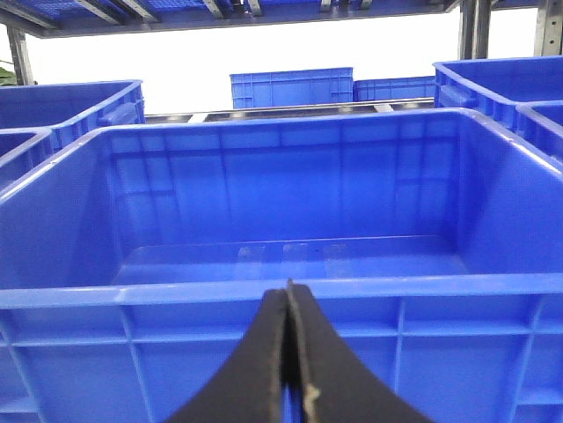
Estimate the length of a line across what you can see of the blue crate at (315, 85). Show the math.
Real span ≈ 41.6 cm
Edges: (232, 92), (352, 84)
Apparent span = sqrt((352 - 232)^2 + (92 - 84)^2) = 120 px
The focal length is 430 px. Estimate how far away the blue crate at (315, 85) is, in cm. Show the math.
Distance from the camera = focal length * real span / apparent span = 430 * 41.6 / 120 = 149.1 cm
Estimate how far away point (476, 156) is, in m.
0.45
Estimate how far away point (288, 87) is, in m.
1.49
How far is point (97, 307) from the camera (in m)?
0.21
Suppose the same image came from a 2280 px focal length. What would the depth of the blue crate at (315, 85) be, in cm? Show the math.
Distance from the camera = focal length * real span / apparent span = 2280 * 41.6 / 120 = 790.4 cm
